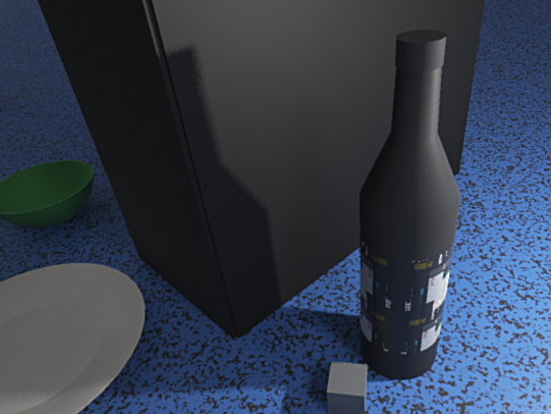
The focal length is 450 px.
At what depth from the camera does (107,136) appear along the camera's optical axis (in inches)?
19.00

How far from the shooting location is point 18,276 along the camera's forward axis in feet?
1.918

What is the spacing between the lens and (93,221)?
2.351 feet

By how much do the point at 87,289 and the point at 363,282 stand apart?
0.362m

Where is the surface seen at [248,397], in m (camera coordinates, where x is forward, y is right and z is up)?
(0.421, -0.026, -0.183)

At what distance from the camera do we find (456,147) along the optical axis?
67.4 cm

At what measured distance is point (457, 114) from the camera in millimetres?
638

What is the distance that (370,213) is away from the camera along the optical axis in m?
0.332

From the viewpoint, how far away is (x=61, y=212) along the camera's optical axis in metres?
0.683

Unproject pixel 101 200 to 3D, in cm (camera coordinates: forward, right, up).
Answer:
(76.9, -28.9, 0.9)

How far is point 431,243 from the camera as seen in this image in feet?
1.062

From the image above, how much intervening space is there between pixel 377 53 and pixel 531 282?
0.310 meters
